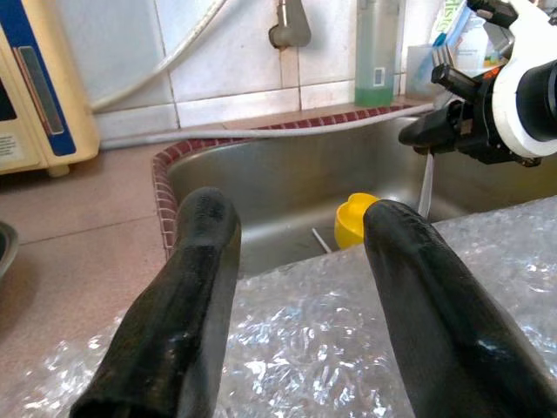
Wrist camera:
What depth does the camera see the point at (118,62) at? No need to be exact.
446 millimetres

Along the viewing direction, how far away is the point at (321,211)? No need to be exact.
532 millimetres

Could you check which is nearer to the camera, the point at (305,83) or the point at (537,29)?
The point at (537,29)

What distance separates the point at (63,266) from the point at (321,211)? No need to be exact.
373 millimetres

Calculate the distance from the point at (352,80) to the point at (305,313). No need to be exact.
538 millimetres

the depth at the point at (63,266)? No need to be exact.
216 millimetres

